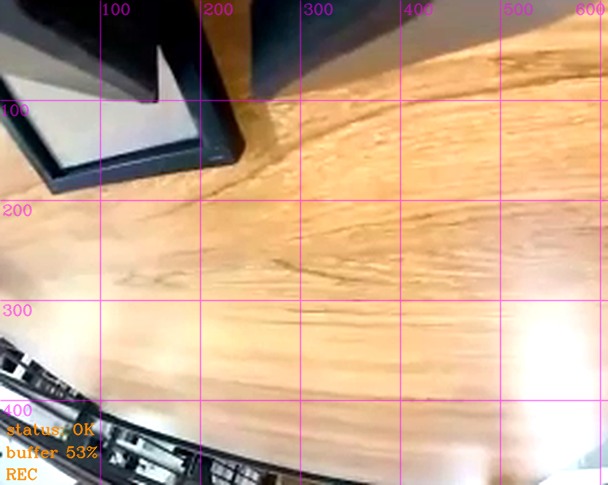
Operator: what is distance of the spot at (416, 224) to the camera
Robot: It's about 0.148 metres away.
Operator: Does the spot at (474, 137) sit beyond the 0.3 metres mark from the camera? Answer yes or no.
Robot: no
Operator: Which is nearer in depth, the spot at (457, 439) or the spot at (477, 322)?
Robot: The spot at (477, 322) is closer to the camera.
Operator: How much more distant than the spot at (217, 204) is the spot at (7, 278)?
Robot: It's 0.120 metres deeper.
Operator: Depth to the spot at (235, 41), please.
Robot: About 0.103 metres from the camera.
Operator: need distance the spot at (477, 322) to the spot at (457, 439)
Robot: ~0.224 metres
